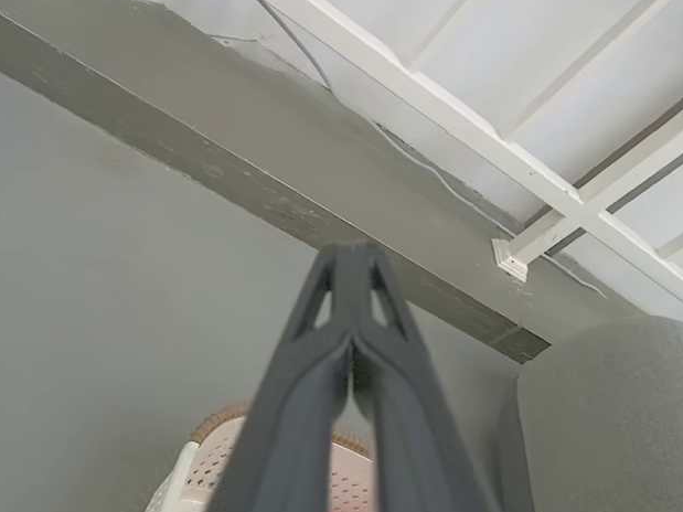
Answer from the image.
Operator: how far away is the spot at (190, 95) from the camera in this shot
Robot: ~73 centimeters.
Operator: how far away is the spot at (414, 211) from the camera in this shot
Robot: ~91 centimeters.
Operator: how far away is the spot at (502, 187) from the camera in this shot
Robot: ~111 centimeters.
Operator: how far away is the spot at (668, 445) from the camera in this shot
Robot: ~54 centimeters.
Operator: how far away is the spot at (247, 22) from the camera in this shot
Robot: ~89 centimeters.
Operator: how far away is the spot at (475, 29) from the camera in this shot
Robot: ~95 centimeters.
